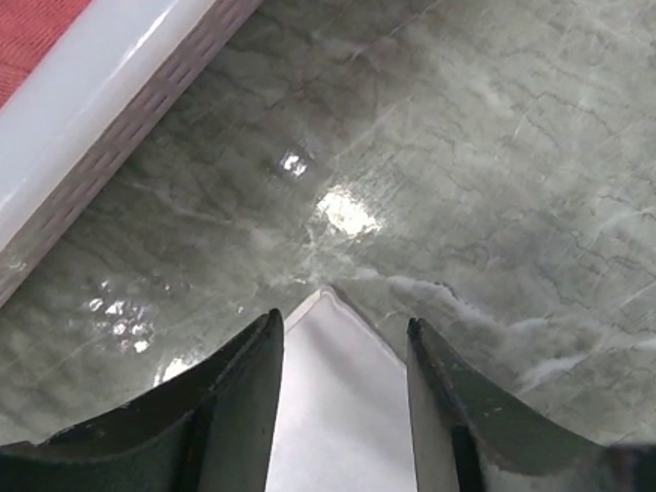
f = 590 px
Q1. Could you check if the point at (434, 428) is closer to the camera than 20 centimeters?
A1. Yes

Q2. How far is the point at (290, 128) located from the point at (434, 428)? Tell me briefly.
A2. Approximately 12.4 centimeters.

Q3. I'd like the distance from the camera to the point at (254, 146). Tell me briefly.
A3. 19.4 centimeters, roughly.

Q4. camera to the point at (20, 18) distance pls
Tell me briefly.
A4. Estimated at 10.9 centimeters.

